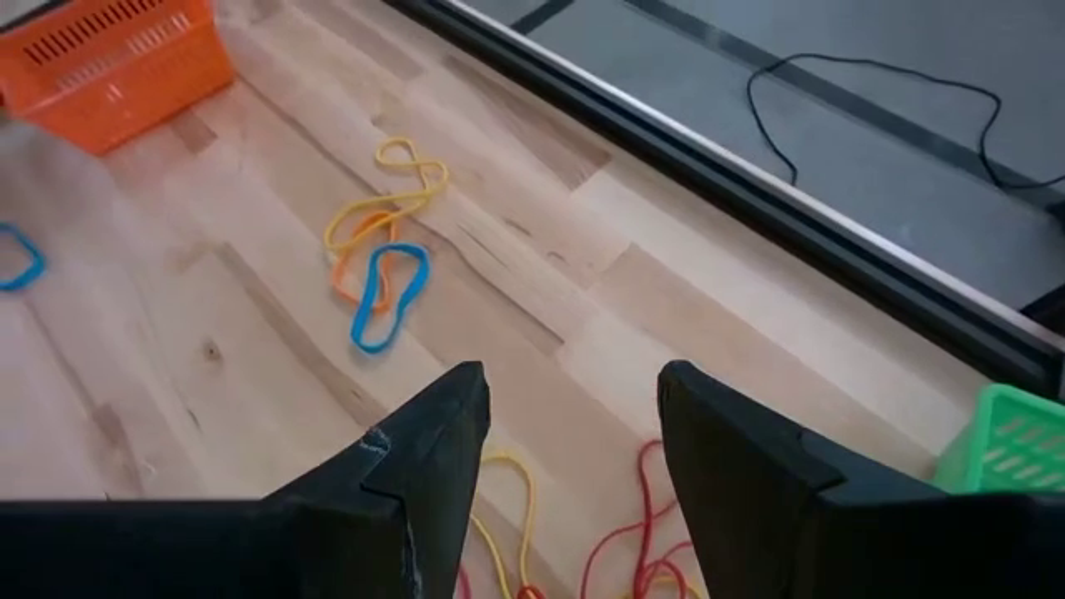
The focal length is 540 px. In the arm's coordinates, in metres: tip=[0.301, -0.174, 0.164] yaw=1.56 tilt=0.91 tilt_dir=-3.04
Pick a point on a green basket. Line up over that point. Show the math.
Green basket: at (1010, 448)
Where the gripper would land: (604, 522)
Error right in the image ≈ 0.172 m
Error up in the image ≈ 0.023 m
Image right, in the arm's axes = (cos(yaw), sin(yaw)) = (cos(1.56), sin(1.56)) = (0.011, 1.000)
Image up, in the arm's axes = (-sin(yaw), cos(yaw)) = (-1.000, 0.011)
Move = error right * image right + error up * image up = 0.172 * (0.011, 1.000) + 0.023 * (-1.000, 0.011) = (-0.021, 0.172) m
Goal = tip + move = (0.301, -0.174) + (-0.021, 0.172) = (0.280, -0.002) m
Distance to move = sqrt((-0.021)^2 + 0.172^2) = 0.173 m
Lined up before the move (within 0.02 m)? 0.173 >= 0.02, so no
